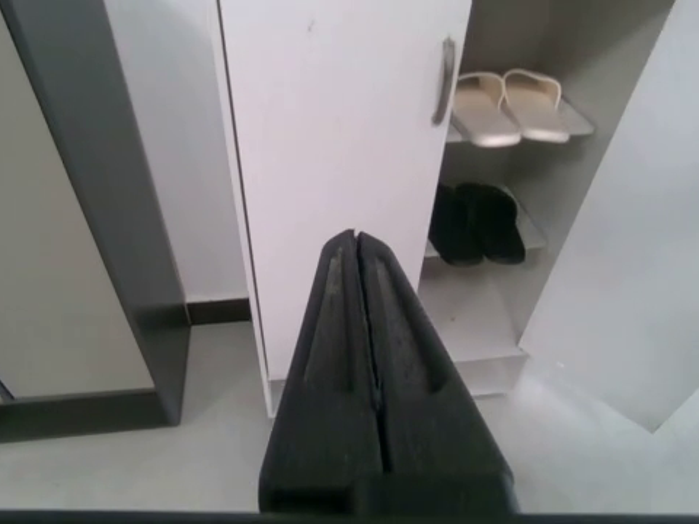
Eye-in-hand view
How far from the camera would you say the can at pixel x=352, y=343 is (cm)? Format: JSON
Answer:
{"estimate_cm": null}
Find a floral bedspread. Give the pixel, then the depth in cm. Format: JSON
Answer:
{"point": null, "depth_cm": null}
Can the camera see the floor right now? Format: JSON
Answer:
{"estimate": true}
